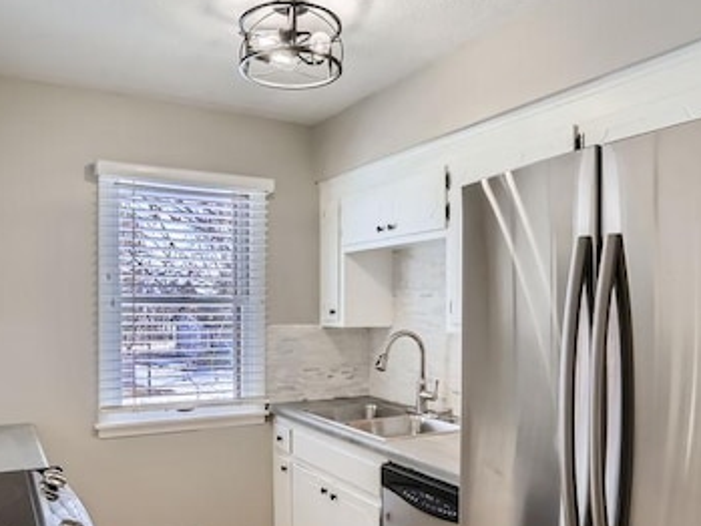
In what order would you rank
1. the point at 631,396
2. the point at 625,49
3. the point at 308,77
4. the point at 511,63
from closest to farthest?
the point at 631,396, the point at 625,49, the point at 511,63, the point at 308,77

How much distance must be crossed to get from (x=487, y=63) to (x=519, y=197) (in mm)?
1137

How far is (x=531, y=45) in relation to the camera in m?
2.39

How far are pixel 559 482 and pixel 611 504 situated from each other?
147mm

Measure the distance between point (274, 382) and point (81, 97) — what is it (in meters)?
1.75

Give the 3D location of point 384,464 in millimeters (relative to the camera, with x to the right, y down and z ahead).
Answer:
(135, 801, 2519)

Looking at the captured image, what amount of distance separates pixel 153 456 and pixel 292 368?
88cm

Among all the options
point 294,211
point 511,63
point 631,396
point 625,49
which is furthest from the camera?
point 294,211

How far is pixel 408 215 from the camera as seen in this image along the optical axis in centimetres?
303

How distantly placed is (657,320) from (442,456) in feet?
4.00

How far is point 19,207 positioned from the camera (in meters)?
3.01

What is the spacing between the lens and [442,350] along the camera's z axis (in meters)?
3.21

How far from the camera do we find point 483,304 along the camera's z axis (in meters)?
1.74

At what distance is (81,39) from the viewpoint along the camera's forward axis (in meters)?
2.63

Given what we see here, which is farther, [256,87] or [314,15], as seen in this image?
[256,87]

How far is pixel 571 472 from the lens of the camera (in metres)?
1.39

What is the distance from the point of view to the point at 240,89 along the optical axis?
3.21 m

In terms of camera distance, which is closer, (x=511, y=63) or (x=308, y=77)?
(x=511, y=63)

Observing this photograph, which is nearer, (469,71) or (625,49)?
(625,49)

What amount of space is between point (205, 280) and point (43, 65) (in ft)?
4.09

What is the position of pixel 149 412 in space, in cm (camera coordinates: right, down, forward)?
(-103, 77, 327)

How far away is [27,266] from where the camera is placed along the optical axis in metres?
3.01

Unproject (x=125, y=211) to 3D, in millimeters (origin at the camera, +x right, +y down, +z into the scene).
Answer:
(-1123, -249, 3250)
